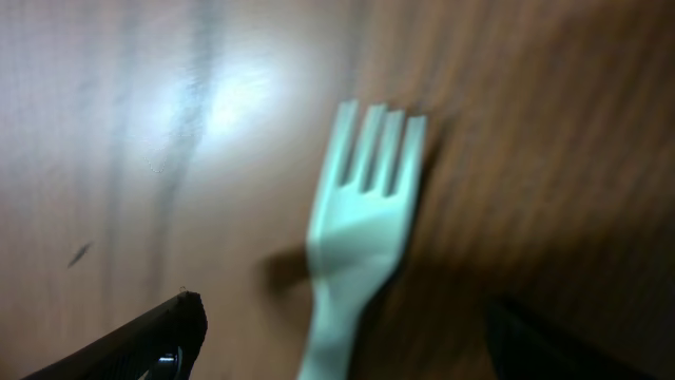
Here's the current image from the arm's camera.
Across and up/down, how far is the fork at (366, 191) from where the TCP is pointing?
Right 0.3 inches; up 1.2 inches
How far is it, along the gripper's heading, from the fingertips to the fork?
0.5 inches
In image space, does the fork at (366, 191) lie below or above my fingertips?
Above
